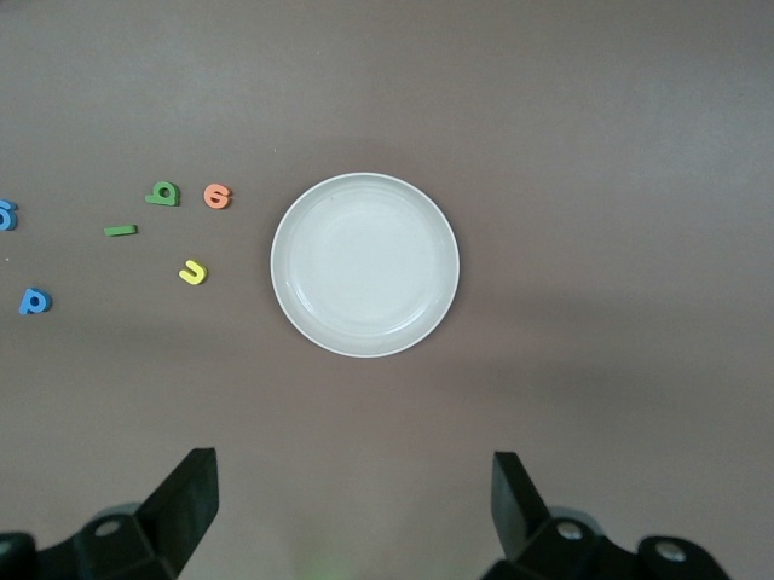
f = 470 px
Along the gripper's pointing direction, how far is the fingertip plane from the empty beige plate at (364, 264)? (Unit: m) Reply in plain English.
In the gripper's forward direction, the gap from the tips to the empty beige plate measures 0.360 metres.
Is the empty beige plate on the gripper's line, within 0.03 metres? Answer yes or no.
no
